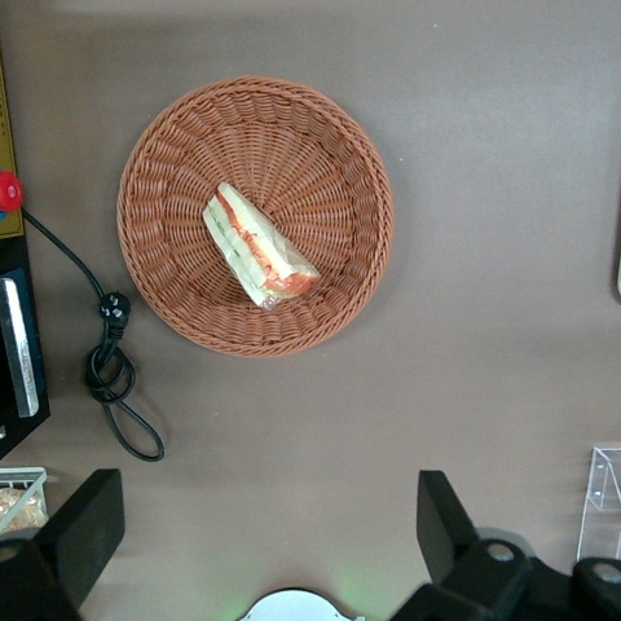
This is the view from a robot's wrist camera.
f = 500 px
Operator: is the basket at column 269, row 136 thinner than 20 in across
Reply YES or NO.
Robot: YES
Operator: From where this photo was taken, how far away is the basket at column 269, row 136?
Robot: Somewhere near 54.7 cm.
